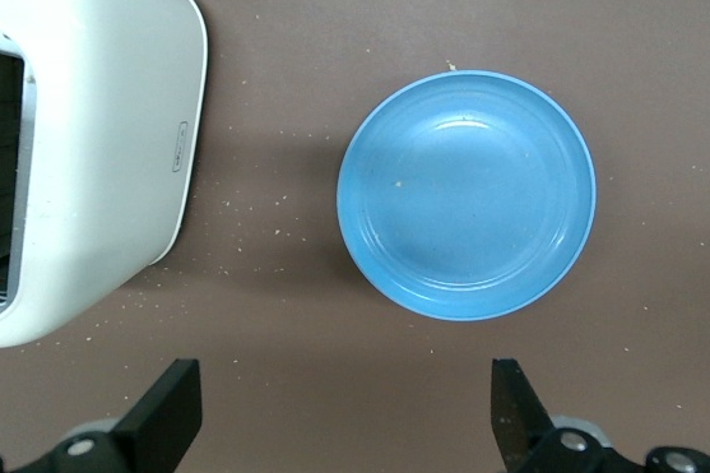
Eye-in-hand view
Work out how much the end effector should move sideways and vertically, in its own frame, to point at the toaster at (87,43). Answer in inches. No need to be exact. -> left 5 in; up 5 in
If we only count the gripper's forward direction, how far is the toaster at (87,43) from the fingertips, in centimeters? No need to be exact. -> approx. 8 cm
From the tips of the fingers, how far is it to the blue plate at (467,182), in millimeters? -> approx. 254 mm
